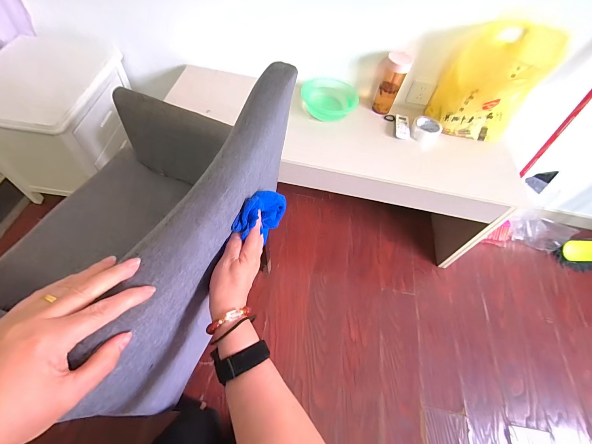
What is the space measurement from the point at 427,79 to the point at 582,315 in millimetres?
1189

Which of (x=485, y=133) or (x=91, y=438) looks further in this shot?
(x=485, y=133)

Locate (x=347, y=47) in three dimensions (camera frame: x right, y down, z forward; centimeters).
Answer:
(25.7, -86.6, 143.9)

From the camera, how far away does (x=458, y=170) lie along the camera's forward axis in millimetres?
1157

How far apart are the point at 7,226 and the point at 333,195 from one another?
1507 millimetres

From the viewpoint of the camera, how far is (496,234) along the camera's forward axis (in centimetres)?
139.7

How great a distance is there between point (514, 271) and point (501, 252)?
0.329 ft

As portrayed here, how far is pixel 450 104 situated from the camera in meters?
1.01

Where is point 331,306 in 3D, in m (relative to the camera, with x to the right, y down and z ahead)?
(0.145, 0.342, 1.184)

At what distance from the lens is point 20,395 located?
0.19m

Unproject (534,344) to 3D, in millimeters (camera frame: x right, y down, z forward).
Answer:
(957, 490, 1168)

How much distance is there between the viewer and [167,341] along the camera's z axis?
368mm

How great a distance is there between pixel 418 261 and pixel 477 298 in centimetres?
29.0

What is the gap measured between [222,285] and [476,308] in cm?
128.3

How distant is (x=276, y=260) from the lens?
1.26m

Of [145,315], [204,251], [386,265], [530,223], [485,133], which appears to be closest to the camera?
[145,315]

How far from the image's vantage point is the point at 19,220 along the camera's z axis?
4.337 feet

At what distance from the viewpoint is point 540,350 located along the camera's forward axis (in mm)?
1165

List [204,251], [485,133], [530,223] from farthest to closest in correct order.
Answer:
[530,223] → [485,133] → [204,251]

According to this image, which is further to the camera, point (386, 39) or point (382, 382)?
point (386, 39)

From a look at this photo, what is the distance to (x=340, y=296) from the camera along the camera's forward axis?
3.966 feet

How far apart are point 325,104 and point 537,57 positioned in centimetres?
65.9

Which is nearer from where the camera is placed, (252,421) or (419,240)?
(252,421)
